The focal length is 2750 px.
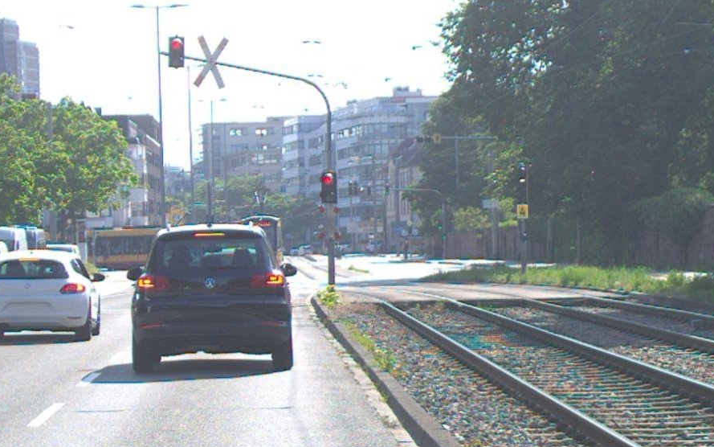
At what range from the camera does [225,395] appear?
23.8m

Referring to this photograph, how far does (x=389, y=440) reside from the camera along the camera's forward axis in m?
19.2

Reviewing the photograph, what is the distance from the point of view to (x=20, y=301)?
4076 centimetres

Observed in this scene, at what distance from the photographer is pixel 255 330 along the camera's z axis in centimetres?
3033

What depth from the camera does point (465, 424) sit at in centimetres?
1921

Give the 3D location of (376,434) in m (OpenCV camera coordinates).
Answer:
(0.14, 1.49, 19.60)

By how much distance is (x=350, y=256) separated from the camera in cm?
6545

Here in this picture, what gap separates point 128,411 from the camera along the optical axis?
22.1 metres

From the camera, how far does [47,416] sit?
70.3 ft

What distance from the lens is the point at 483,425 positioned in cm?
1977
